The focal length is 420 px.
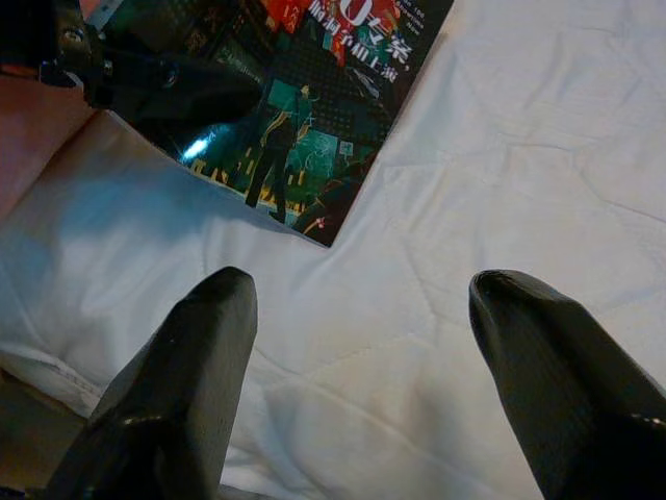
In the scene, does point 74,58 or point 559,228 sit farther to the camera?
point 559,228

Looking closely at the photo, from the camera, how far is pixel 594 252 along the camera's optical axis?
207mm

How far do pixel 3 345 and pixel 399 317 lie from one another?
0.730ft

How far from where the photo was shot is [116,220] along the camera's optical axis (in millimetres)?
226

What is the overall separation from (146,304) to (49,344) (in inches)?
2.36

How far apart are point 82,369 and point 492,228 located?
8.64 inches

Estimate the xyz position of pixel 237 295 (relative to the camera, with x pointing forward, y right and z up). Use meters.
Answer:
(0.089, -0.020, -0.011)

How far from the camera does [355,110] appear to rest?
23.9 centimetres

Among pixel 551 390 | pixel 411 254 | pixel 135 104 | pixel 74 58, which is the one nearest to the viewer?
pixel 551 390

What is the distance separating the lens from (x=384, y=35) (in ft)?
0.821

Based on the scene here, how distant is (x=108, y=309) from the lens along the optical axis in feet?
0.682

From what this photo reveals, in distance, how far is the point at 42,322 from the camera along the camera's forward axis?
8.51 inches

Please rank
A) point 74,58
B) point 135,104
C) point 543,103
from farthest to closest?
point 543,103 > point 135,104 > point 74,58

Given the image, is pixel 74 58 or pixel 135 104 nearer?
pixel 74 58

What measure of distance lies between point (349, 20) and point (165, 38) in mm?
108

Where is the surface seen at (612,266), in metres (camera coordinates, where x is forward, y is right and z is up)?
(0.203, 0.137, -0.010)

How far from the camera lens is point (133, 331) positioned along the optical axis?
203mm

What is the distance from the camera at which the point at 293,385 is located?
18.5 cm

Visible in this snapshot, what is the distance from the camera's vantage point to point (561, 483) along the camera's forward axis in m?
0.068

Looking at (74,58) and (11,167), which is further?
(11,167)

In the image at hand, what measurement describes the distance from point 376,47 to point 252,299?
19.8cm

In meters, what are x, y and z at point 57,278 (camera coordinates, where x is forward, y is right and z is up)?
(0.216, -0.143, -0.017)

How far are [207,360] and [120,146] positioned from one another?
22.8cm
